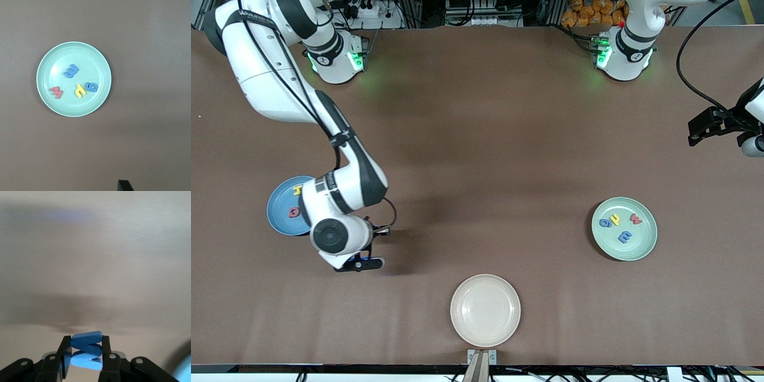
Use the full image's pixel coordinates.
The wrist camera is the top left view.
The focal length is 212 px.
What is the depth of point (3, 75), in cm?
58.9
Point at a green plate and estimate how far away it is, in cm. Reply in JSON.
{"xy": [51, 103], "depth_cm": 58.4}
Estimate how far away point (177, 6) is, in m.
0.551
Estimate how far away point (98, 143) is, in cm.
61.9
